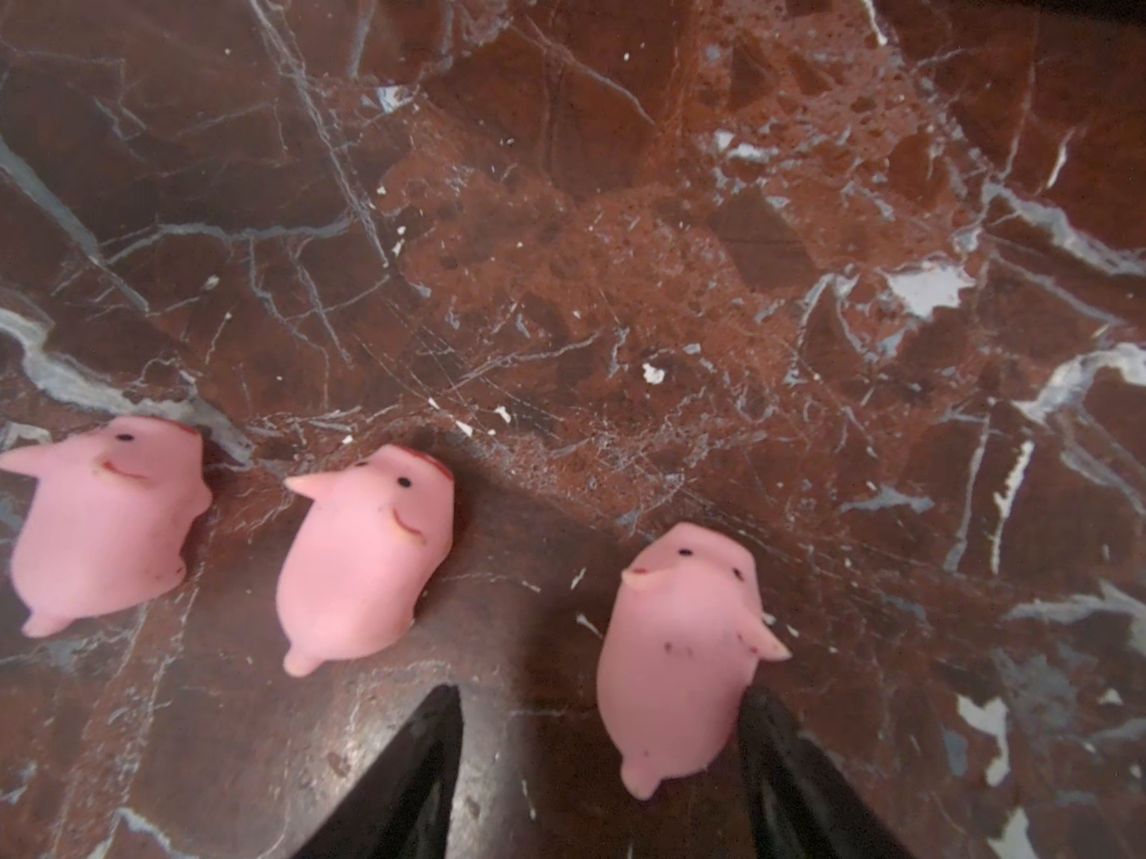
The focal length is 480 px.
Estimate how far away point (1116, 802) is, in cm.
10.4
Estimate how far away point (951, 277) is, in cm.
13.2
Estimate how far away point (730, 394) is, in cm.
13.0
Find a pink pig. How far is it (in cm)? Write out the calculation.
Position in the image: (122, 496)
Edges: (91, 432), (126, 608)
Size in pixels = sqrt((126 - 91)**2 + (608 - 432)**2) = 179 px
True size ~ 4.0 cm
Distance = focal length * true size / size in pixels = 480 * 4.0 / 179 = 10.7 cm
